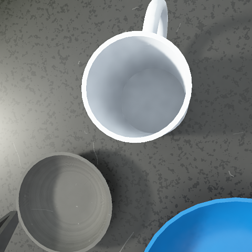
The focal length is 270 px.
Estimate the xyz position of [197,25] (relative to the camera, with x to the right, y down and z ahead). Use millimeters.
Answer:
(67, -93, 255)

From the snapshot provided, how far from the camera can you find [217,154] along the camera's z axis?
252 mm

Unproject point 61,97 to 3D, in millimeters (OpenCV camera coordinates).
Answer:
(-68, -30, 284)

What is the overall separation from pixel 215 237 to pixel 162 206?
0.176ft

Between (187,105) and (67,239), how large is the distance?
18.9 cm

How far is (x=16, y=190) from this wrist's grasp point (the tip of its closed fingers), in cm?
23.6

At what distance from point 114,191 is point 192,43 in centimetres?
16.2

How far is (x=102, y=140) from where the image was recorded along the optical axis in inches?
10.81

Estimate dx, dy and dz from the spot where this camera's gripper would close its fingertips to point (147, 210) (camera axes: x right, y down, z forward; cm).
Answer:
(1.1, 4.9, 16.5)

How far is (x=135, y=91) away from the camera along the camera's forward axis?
26.3 centimetres

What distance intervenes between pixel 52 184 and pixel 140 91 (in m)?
0.13

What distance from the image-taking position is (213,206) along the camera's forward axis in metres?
0.23

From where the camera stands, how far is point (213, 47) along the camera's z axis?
25.2 cm

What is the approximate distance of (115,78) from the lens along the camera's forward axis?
0.747ft

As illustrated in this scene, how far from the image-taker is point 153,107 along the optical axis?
0.26 metres

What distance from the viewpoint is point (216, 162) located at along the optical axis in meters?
0.25

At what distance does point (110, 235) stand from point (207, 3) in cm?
24.1

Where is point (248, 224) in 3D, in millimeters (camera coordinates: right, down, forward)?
(106, 85, 238)

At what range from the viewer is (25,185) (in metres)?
0.27

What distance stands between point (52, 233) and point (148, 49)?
7.92 inches

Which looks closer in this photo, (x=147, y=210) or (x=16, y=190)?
(x=147, y=210)
